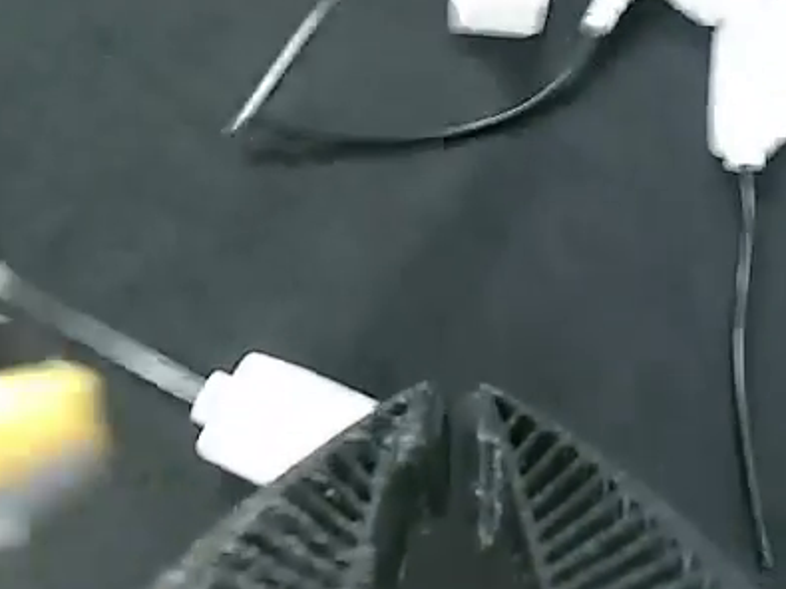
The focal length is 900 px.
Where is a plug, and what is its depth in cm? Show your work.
Location: (267, 414)
Opposite edges: (251, 479), (301, 367)
Span in pixels = √((301 - 251)² + (479 - 367)²) = 123 px
True span ≈ 3.3 cm
Depth = focal length · true span / span in pixels = 900 · 3.3 / 123 = 24.1 cm
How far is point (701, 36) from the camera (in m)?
0.324
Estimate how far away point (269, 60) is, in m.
0.297
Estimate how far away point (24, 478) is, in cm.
9.6
